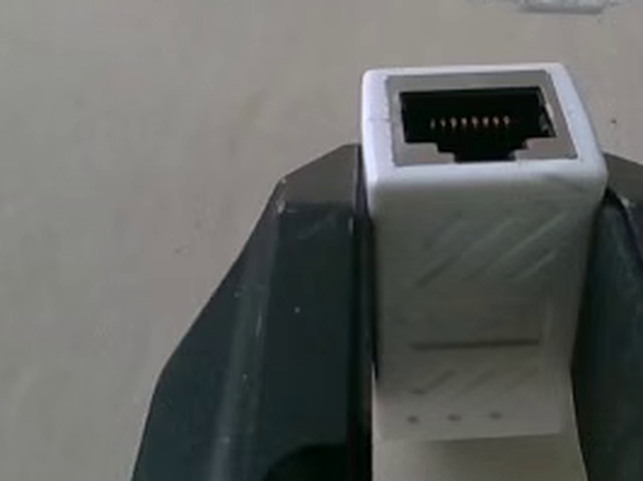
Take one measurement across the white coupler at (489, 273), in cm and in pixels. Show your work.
Physical span ≈ 3.7 cm
Edge pixels: (477, 67), (499, 436)
Apparent span = √((499 - 477)² + (436 - 67)²) = 370 px
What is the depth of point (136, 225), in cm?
11.3
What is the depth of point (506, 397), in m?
0.093
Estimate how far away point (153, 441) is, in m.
0.063
